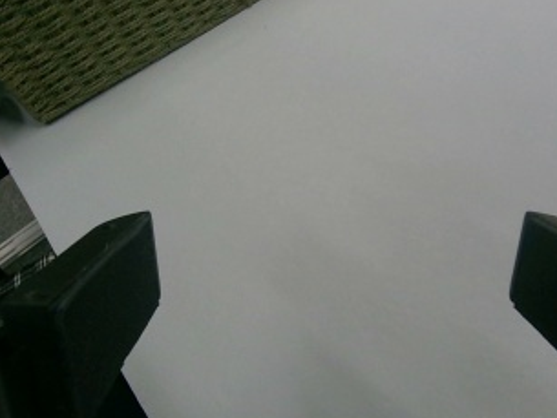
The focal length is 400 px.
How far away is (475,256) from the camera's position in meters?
0.206

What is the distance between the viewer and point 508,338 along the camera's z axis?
0.179m

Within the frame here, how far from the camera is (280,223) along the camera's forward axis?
249 mm

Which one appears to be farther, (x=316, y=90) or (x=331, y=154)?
(x=316, y=90)

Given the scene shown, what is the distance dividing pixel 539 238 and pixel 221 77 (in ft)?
1.049

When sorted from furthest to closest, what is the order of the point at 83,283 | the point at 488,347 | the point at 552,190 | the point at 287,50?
the point at 287,50 → the point at 552,190 → the point at 488,347 → the point at 83,283

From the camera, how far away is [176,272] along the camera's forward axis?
24.6 centimetres

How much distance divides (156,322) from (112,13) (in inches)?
11.09

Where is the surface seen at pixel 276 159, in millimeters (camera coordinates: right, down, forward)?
(-1, -35, 283)

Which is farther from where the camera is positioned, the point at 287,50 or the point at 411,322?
the point at 287,50

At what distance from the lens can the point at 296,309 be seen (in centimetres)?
21.4

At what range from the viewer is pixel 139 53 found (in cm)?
38.7

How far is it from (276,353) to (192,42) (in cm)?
32.7

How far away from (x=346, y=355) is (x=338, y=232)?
0.071m

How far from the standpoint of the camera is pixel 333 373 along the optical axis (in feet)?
0.623

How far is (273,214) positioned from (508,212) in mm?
138

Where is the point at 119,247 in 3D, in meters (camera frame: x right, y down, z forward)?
(-0.031, 0.007, 0.078)

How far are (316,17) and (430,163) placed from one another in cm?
21.5

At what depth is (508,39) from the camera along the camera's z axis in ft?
0.991

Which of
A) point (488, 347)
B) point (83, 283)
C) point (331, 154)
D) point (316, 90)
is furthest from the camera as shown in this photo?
point (316, 90)

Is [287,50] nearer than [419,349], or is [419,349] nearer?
[419,349]

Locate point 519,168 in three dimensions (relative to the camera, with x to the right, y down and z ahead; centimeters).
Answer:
(14.5, -2.4, 23.1)

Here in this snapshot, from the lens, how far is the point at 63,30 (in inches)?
13.58
